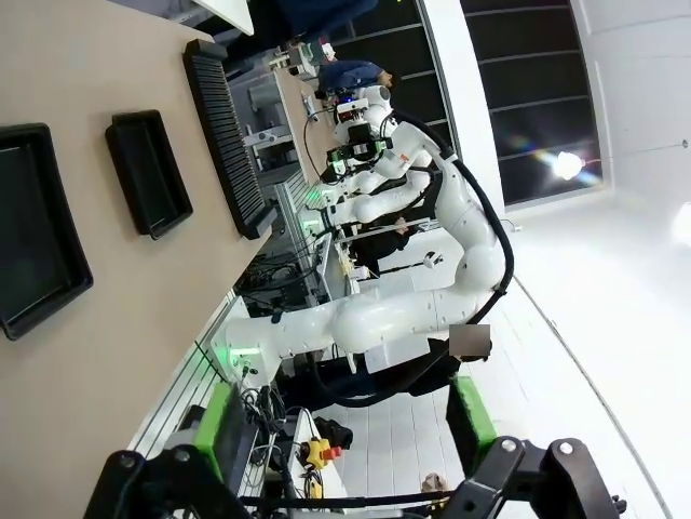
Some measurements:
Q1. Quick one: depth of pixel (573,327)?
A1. 3.15 m.

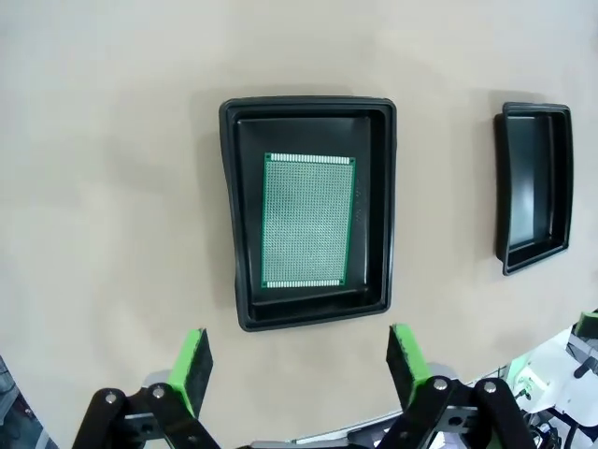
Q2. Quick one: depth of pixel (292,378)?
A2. 0.34 m.

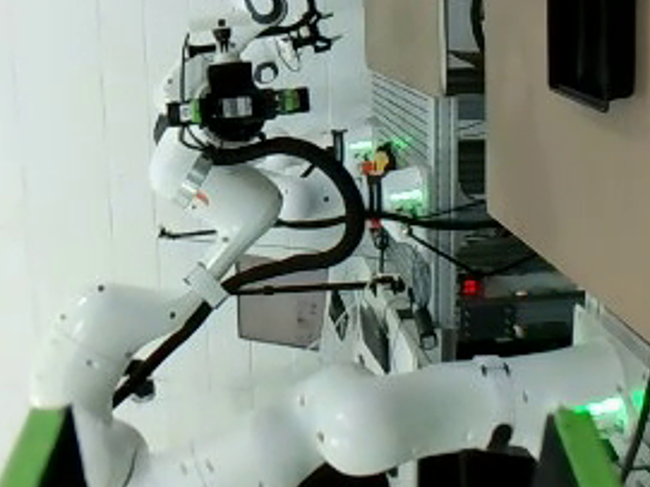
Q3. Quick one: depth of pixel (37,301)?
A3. 3.79 m.

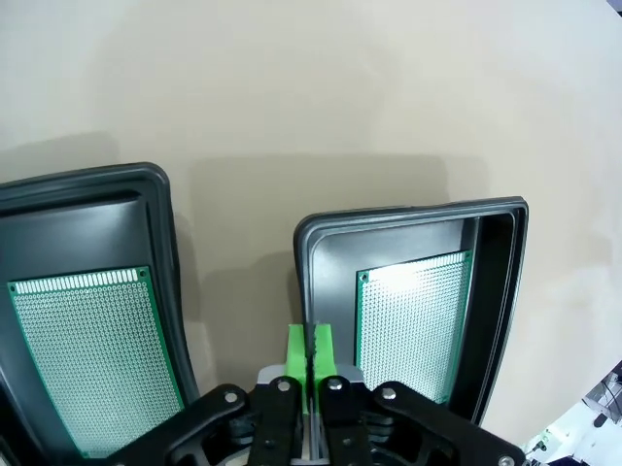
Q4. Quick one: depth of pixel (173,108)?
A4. 0.14 m.

